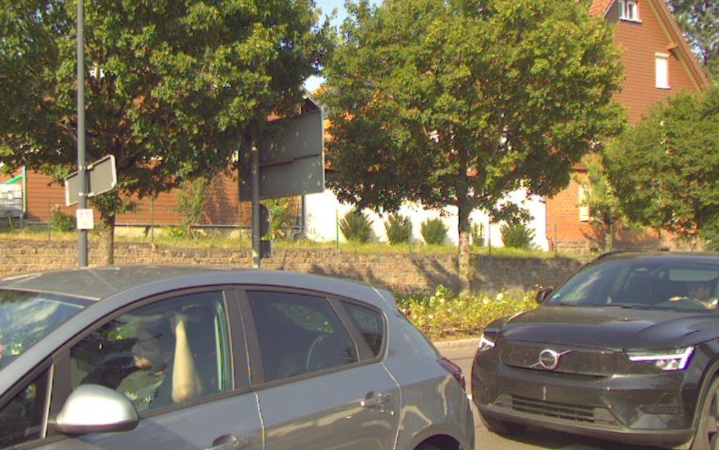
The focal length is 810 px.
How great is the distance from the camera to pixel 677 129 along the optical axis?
2596 cm

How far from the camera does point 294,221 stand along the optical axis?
98.2 ft

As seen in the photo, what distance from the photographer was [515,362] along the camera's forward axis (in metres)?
6.79

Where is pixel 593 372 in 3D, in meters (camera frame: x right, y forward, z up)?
(1.69, 6.47, -1.06)

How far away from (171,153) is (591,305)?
8.22 meters

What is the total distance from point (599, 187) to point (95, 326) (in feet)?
115

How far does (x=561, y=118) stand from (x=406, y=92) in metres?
3.43

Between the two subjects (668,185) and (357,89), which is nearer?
(357,89)

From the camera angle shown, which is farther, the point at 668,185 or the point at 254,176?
the point at 668,185

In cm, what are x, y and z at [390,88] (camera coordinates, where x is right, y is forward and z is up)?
(57, 1777, 277)

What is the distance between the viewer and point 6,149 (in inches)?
494

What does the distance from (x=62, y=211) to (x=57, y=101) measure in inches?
546

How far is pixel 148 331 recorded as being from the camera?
10.7 ft

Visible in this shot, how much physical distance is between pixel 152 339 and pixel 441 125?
15180mm

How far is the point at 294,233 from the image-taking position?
29753 millimetres

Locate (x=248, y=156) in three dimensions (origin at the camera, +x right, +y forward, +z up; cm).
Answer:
(-217, 1582, 129)

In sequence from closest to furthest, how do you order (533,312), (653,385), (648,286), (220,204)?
(653,385), (533,312), (648,286), (220,204)

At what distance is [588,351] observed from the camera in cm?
645

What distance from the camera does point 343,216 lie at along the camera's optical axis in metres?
30.8

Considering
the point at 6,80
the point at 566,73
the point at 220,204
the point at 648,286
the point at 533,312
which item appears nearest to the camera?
the point at 533,312

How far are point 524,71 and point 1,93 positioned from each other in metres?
11.4

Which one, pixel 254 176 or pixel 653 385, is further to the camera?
pixel 254 176

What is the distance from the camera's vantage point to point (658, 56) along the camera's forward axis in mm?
40657
